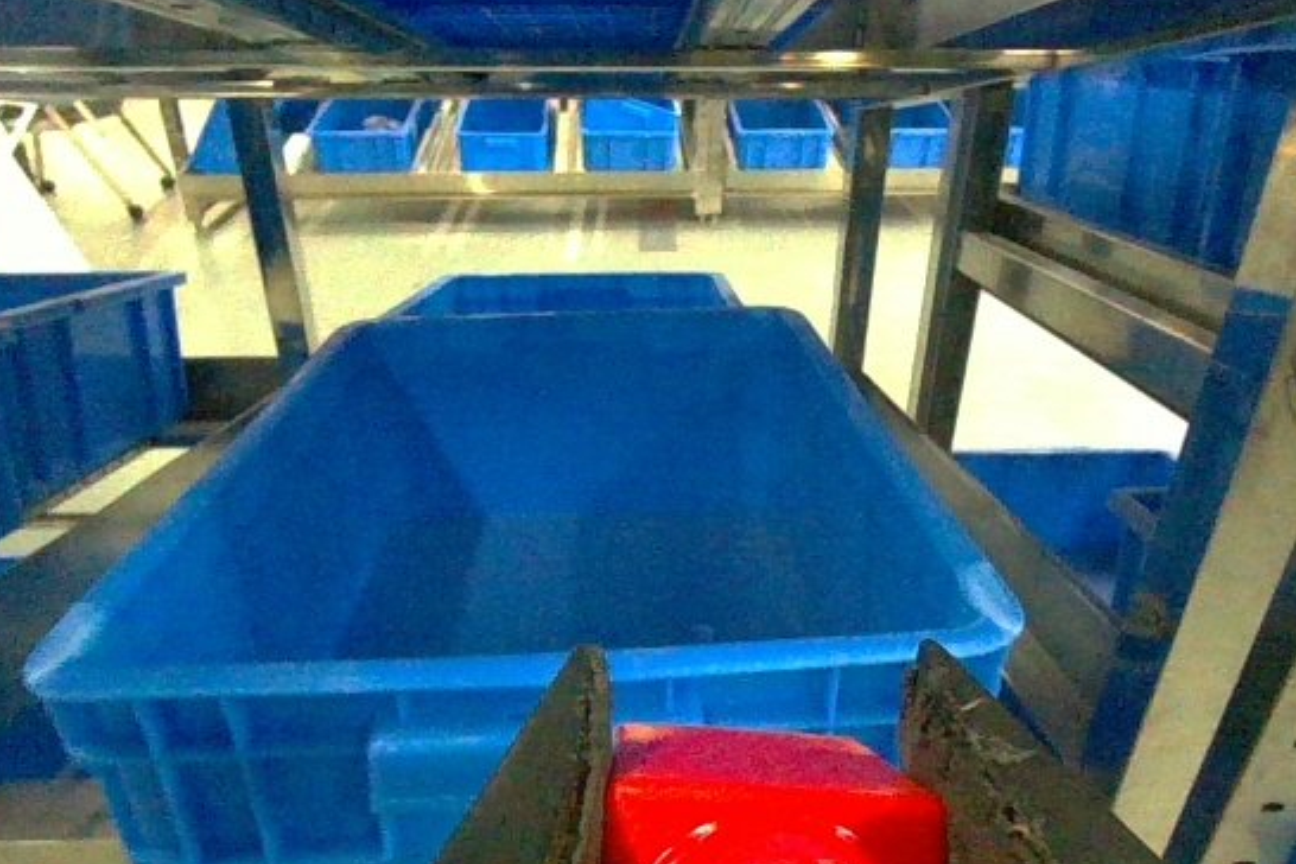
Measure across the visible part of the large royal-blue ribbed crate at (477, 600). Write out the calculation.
Actual size: about 36.5 cm
Edge pixels: (88, 769), (881, 426)
Apparent size = sqrt((881 - 88)^2 + (769 - 426)^2) = 864 px
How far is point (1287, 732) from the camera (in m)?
0.47
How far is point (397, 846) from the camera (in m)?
0.32
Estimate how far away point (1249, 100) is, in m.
0.66
